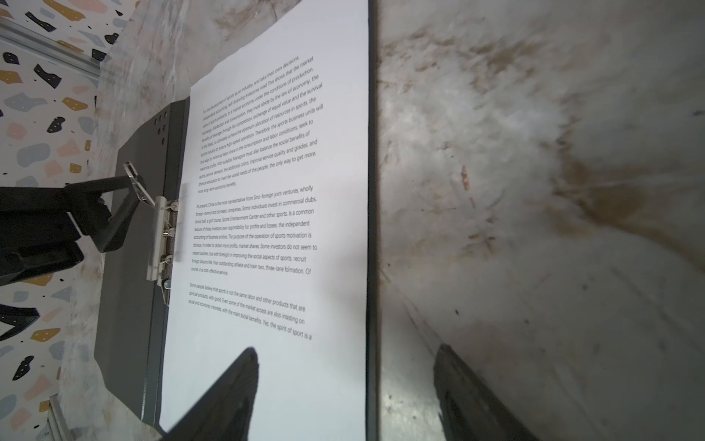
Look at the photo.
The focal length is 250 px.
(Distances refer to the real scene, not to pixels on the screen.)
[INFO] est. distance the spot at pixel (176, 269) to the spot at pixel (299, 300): 6 inches
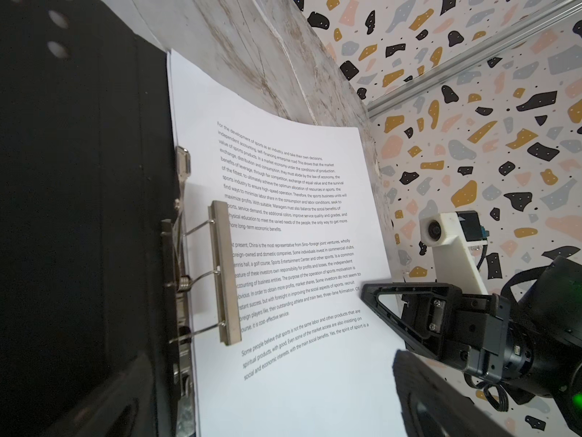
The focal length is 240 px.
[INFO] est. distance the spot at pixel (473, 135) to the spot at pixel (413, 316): 21 inches
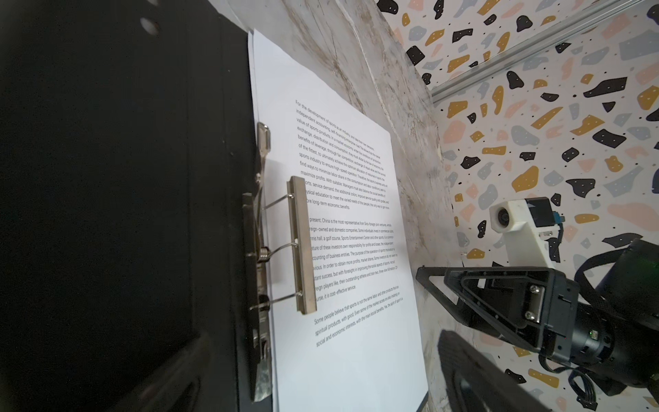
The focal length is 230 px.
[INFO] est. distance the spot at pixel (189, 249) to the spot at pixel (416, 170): 15 inches
